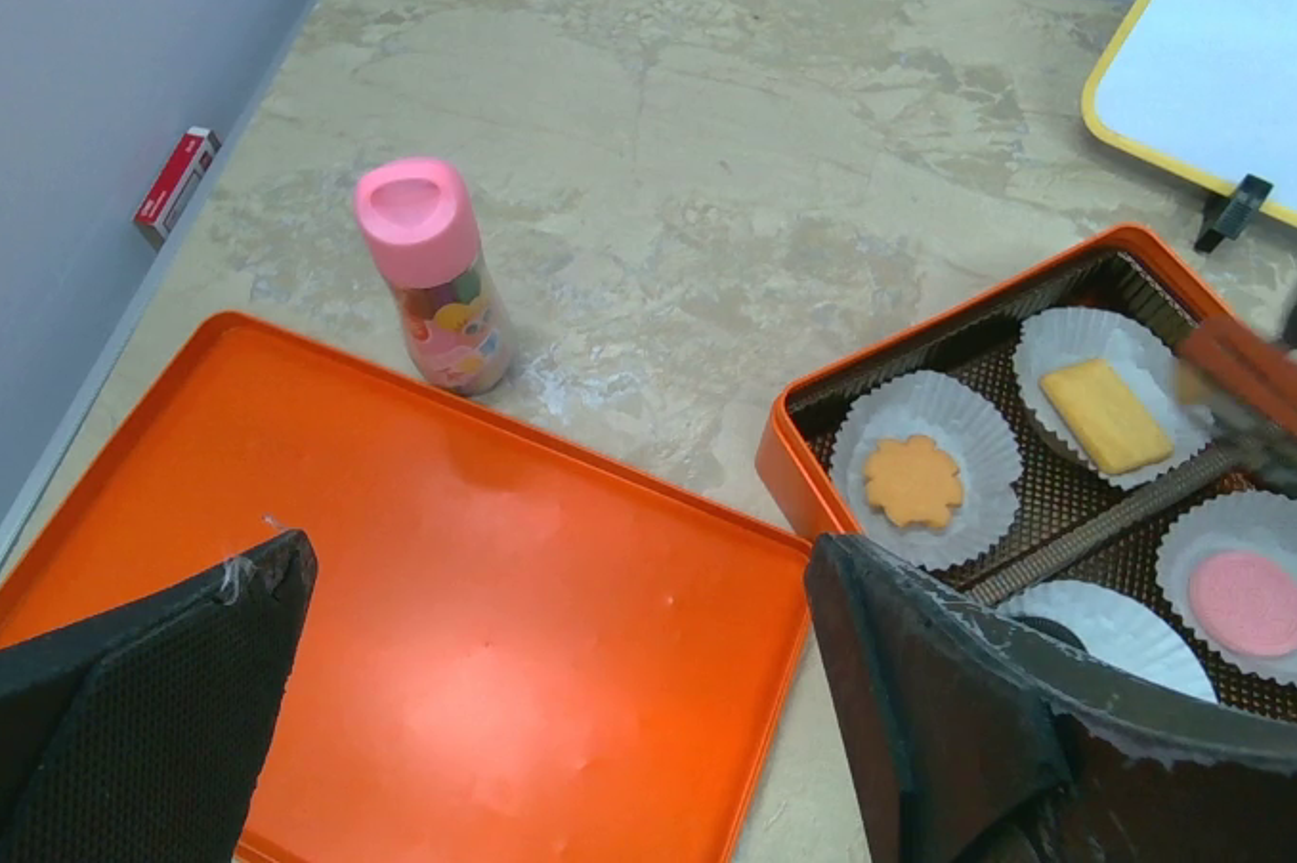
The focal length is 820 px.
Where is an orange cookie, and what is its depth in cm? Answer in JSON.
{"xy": [915, 489], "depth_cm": 35.4}
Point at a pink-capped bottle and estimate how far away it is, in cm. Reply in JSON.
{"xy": [415, 212], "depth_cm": 29.6}
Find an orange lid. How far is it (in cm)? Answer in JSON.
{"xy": [551, 644], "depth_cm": 34.6}
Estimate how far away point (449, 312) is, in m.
0.334
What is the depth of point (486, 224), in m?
0.444
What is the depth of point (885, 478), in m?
0.357
